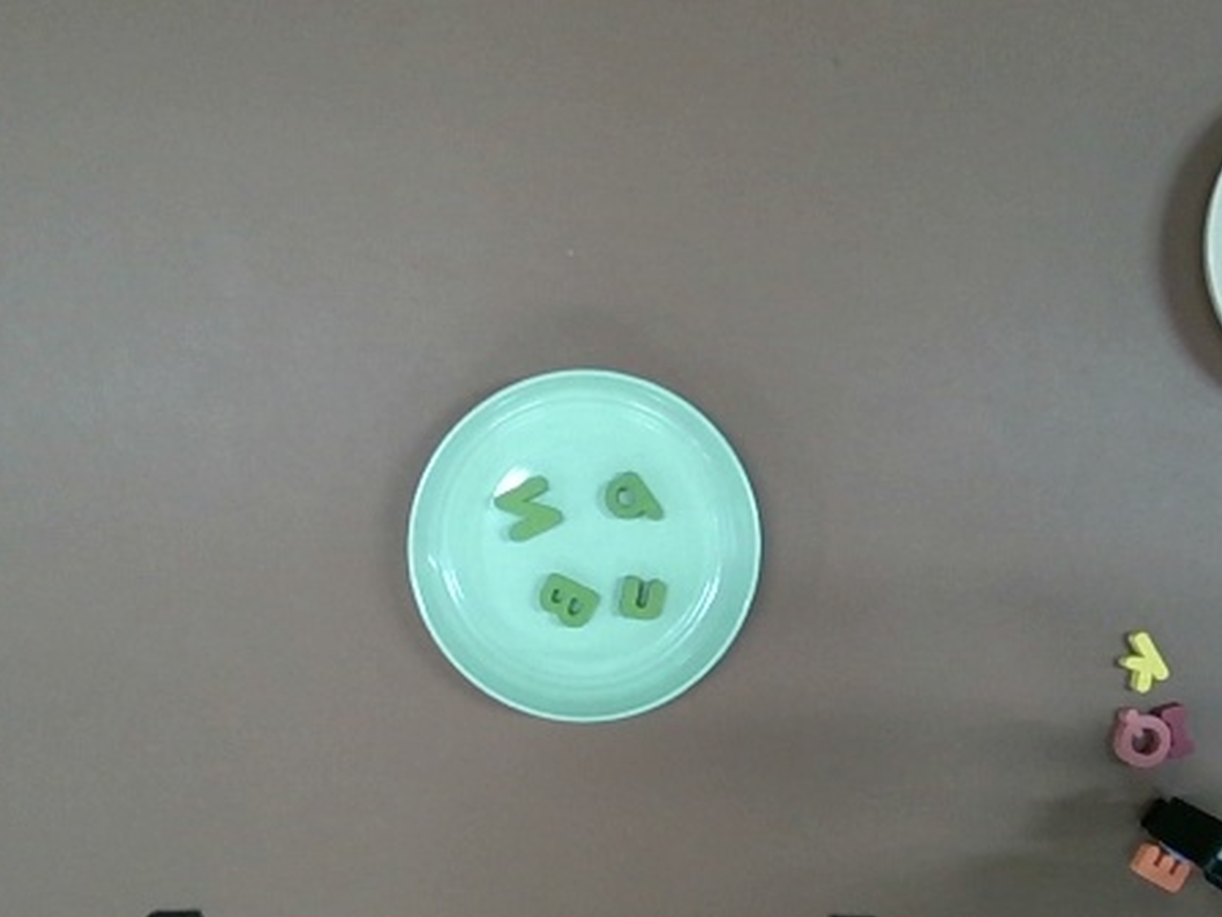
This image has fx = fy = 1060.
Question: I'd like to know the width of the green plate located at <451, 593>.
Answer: 20.1 centimetres

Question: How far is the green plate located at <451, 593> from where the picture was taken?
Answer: 61.3 centimetres

